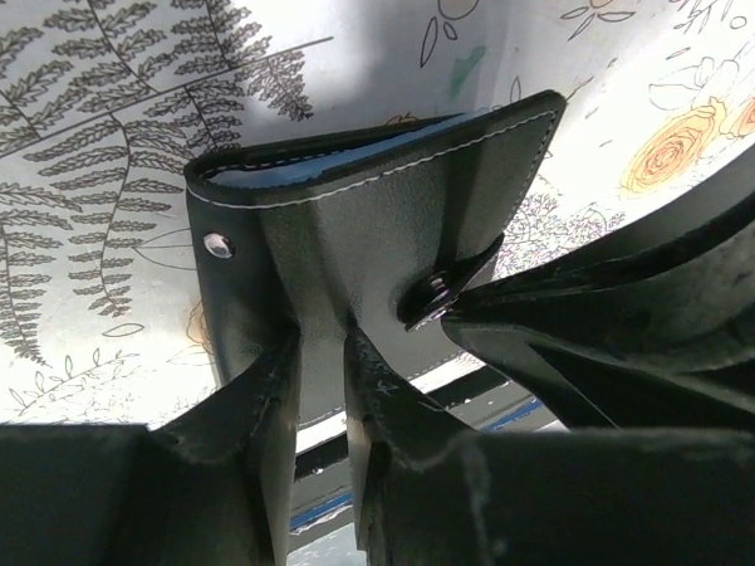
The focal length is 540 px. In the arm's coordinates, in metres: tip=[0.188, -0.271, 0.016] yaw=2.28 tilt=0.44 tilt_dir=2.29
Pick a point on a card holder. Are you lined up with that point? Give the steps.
Card holder: at (383, 214)
Where the gripper would land: (320, 338)
Offset right in the picture: about 0.014 m
Offset up in the picture: about 0.045 m
Picture right, in the arm's axes = (cos(yaw), sin(yaw)) = (cos(2.28), sin(2.28)) = (-0.651, 0.759)
Picture up, in the arm's axes = (-sin(yaw), cos(yaw)) = (-0.759, -0.651)
Move = offset right * picture right + offset up * picture up = 0.014 * (-0.651, 0.759) + 0.045 * (-0.759, -0.651) = (-0.043, -0.019) m
Target = tip + move = (0.188, -0.271) + (-0.043, -0.019) = (0.145, -0.290) m
Distance to move = sqrt((-0.043)^2 + (-0.019)^2) = 0.047 m
Lined up (within 0.02 m)? 0.047 >= 0.02, so no
